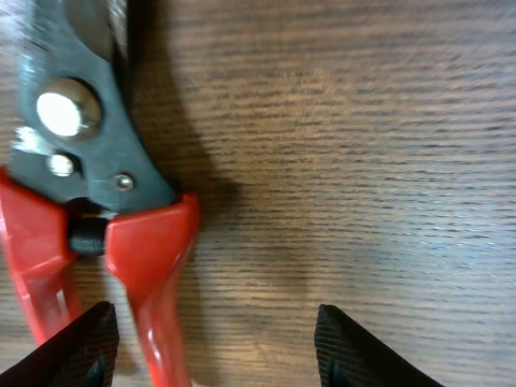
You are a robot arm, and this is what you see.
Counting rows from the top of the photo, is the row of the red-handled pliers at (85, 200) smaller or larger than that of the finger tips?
The row number is smaller for the red-handled pliers at (85, 200).
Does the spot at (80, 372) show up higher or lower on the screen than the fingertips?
In the image, the spot at (80, 372) appears lower than the fingertips.
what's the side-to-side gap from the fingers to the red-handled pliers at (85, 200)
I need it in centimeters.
Best guess: 3.3 cm to the left.
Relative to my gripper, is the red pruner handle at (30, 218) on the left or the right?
Looks like left.
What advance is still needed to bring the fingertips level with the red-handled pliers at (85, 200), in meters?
Roughly 0.007 m.
